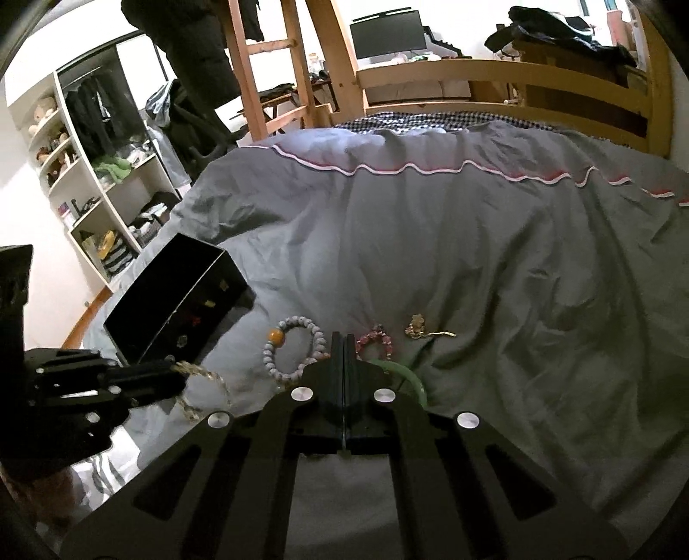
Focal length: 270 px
> How far is the surface at [480, 136] from me, looking through this camera? Roughly is fine.
398 mm
> Which is closer: the gold brooch, the surface at [256, 132]?
the gold brooch
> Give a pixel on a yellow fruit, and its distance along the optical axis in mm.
can't see any yellow fruit
> Depth to the surface at [348, 299], please. Roughly is fine.
254 mm
